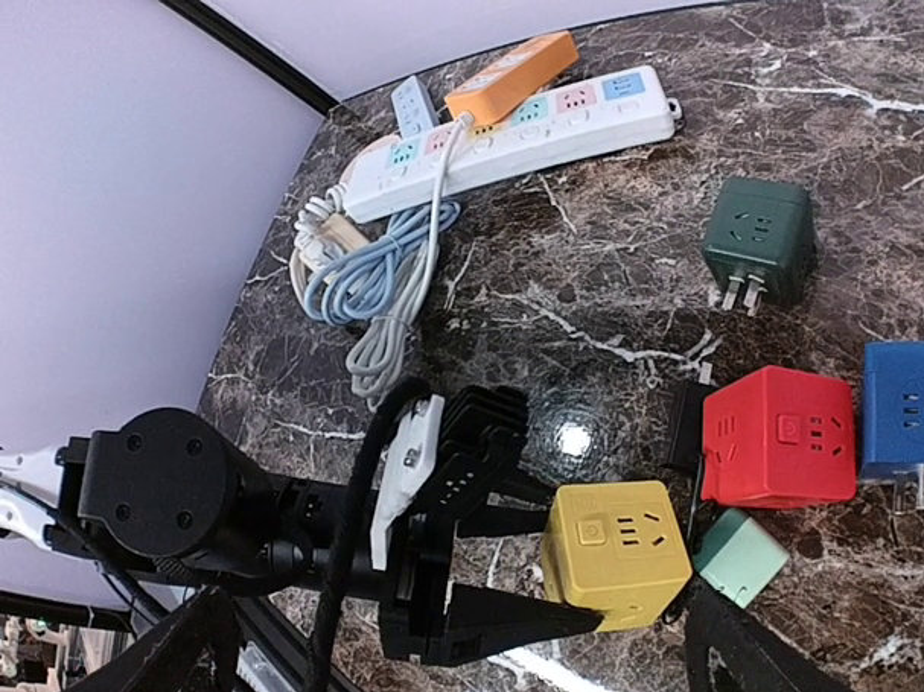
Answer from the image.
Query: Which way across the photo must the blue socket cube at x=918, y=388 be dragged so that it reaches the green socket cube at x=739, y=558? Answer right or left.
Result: left
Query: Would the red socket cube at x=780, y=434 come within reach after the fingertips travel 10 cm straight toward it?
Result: Nope
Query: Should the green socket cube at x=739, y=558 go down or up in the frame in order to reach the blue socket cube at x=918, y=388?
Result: up
